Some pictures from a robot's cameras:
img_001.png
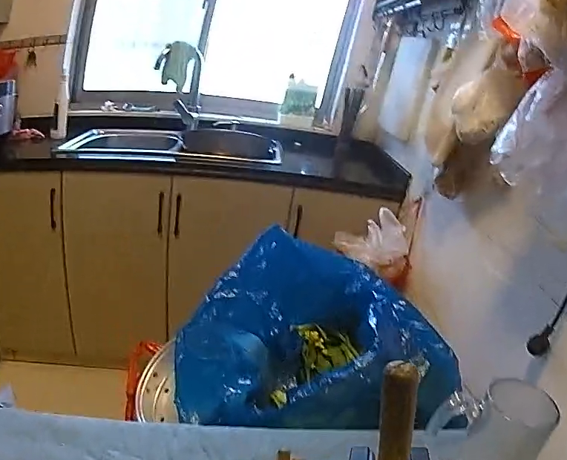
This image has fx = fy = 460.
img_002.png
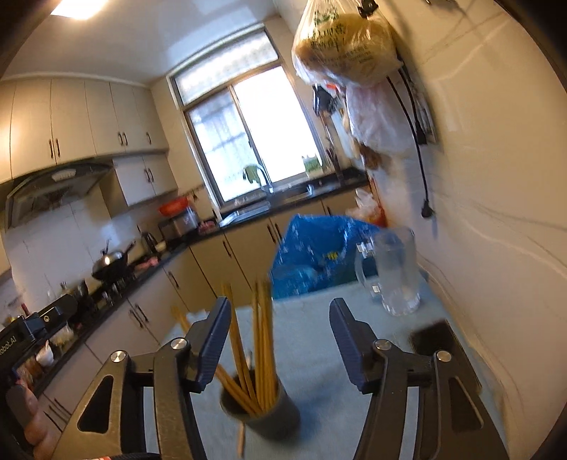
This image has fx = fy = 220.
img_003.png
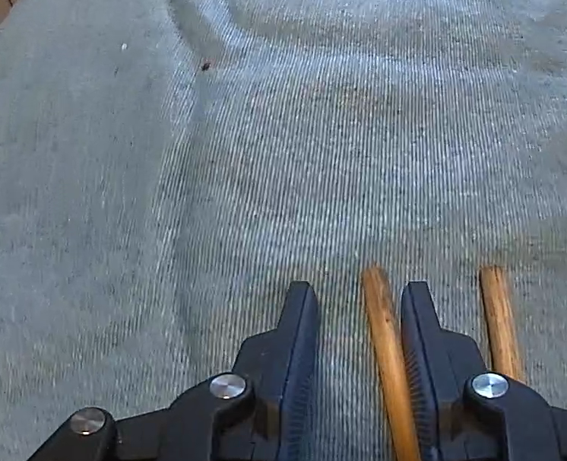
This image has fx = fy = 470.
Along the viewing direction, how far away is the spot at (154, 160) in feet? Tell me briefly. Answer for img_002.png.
Looks like 5.8 feet.
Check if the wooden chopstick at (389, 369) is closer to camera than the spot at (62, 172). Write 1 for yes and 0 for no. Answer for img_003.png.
1
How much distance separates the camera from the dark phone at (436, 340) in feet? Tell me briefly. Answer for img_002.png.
I'd estimate 0.9 feet.
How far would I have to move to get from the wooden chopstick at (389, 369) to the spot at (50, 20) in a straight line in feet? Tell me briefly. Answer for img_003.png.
My estimate is 0.7 feet.
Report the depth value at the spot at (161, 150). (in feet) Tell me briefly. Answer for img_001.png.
4.6 feet, roughly.
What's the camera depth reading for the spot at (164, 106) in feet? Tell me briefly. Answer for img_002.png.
5.7 feet from the camera.
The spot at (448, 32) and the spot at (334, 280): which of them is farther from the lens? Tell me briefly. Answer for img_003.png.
It would be the spot at (448, 32).
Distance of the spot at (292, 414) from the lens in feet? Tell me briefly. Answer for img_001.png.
1.9 feet.
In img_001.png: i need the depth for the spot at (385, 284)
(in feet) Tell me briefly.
2.6 feet from the camera.
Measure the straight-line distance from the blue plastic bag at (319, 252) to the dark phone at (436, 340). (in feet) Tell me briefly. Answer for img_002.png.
They're about 1.8 feet apart.
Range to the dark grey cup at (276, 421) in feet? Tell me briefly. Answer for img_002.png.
Approximately 0.7 feet.
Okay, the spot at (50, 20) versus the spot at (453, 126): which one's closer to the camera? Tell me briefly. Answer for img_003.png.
That's the spot at (453, 126).
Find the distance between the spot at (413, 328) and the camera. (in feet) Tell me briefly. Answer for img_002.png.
Close to 1.0 feet.
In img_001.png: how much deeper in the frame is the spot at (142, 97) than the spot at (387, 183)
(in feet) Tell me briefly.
The spot at (142, 97) sits 1.5 feet further back.
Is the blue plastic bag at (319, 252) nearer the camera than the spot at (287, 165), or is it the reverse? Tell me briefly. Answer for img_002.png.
The blue plastic bag at (319, 252) is nearer the lens.
